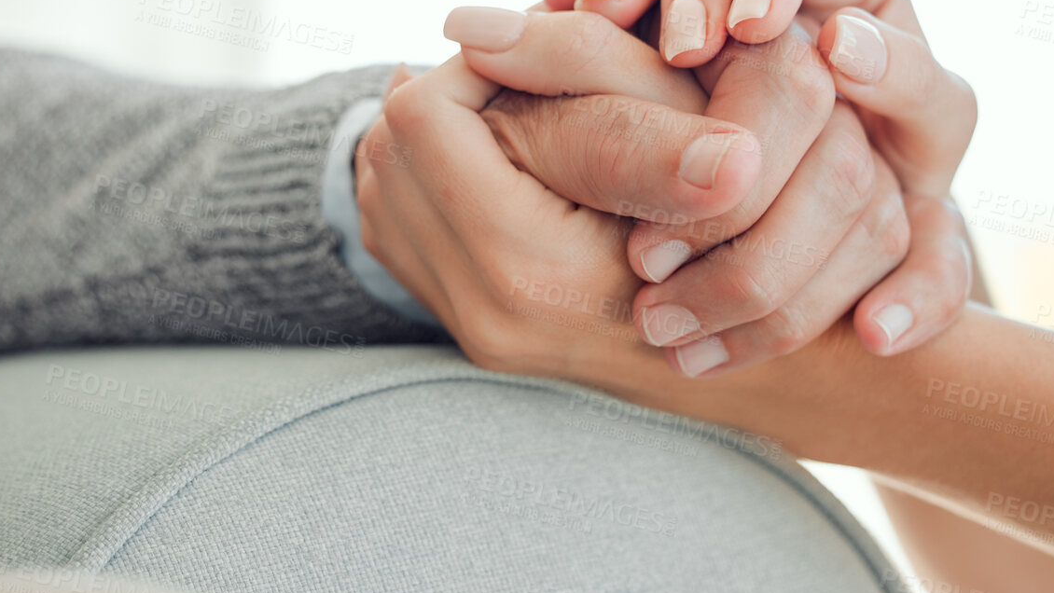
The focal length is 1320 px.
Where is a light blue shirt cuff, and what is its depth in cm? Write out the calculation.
Position in the image: (351, 214)
Edge pixels: (339, 119), (404, 317)
Size in the image = sqrt((404 - 339)^2 + (317 - 119)^2) = 208 px
Actual size ≈ 6.2 cm
Distance from the camera = focal length * actual size / size in the image = 1320 * 6.2 / 208 = 39.3 cm
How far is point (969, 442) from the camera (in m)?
0.358
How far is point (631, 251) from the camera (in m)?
0.338
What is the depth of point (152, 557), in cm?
26.4
